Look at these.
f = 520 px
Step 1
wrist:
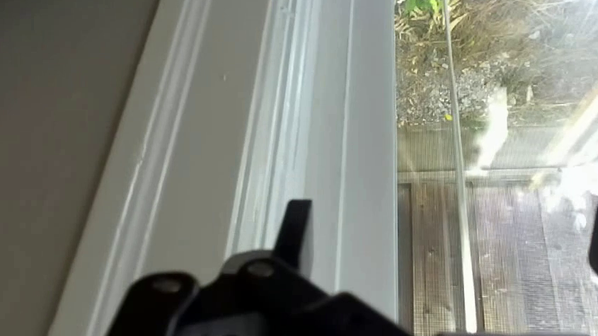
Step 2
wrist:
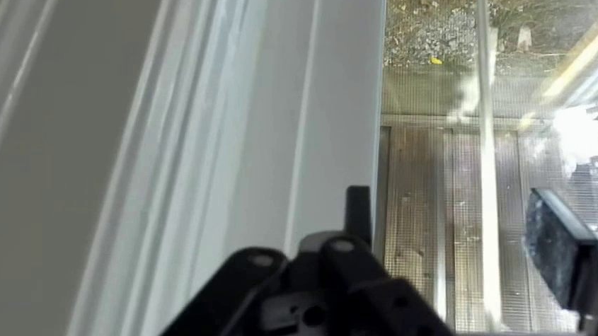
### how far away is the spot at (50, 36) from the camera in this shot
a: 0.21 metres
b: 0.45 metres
a

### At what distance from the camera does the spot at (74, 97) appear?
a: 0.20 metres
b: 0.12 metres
a

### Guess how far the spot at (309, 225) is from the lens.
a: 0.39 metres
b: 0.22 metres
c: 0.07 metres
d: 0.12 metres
b

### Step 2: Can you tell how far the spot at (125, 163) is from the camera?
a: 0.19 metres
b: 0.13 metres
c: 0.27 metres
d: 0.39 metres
a

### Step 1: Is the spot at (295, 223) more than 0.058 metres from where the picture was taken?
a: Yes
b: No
a

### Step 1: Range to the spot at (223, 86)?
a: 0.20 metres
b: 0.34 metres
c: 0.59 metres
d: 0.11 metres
b

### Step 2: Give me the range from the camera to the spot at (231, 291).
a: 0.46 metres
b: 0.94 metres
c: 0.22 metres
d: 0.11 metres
d

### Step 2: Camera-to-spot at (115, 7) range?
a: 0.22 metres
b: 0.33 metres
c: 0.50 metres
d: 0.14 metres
a

